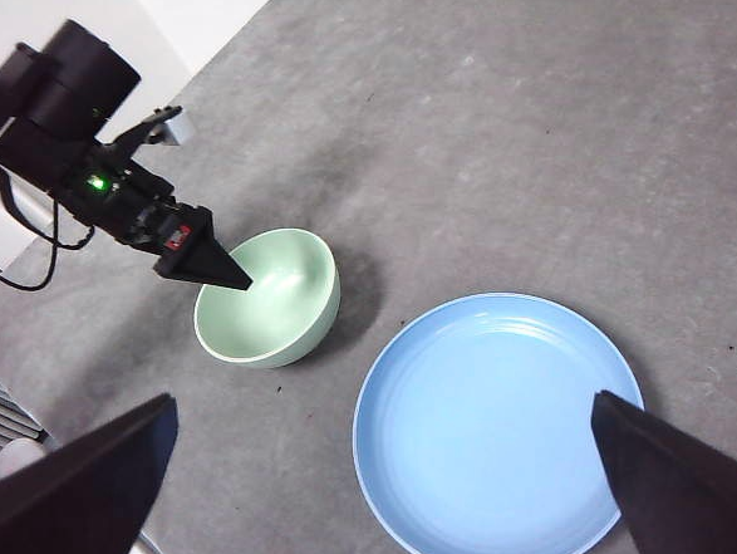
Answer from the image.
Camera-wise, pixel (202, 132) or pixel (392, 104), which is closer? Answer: pixel (392, 104)
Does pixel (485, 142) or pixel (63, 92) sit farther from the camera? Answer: pixel (485, 142)
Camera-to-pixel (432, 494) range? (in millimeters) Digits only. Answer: 389
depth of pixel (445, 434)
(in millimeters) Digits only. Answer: 409
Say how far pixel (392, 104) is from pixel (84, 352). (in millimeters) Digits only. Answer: 433
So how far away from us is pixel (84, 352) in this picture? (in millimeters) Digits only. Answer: 608
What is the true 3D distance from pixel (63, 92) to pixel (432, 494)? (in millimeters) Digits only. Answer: 368
